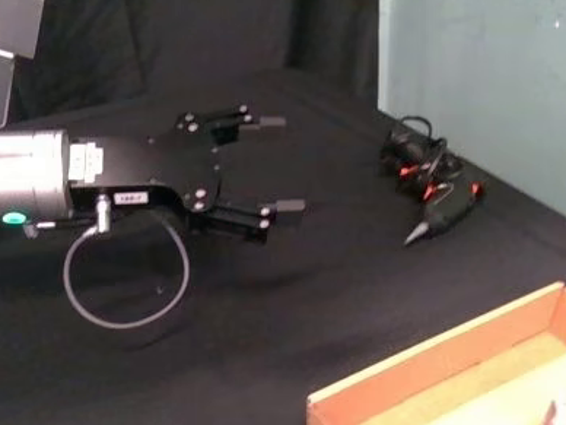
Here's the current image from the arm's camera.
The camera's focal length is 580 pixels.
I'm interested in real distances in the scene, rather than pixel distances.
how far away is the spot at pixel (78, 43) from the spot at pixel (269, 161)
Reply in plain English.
About 38.5 cm.
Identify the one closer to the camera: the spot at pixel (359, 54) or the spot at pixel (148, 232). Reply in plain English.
Closer: the spot at pixel (148, 232)
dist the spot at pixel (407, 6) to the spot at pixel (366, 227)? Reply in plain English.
Approximately 68.3 cm.
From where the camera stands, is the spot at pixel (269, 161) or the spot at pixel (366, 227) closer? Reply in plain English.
The spot at pixel (366, 227), it seems.
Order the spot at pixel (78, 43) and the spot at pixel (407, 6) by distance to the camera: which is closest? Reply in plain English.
The spot at pixel (78, 43).
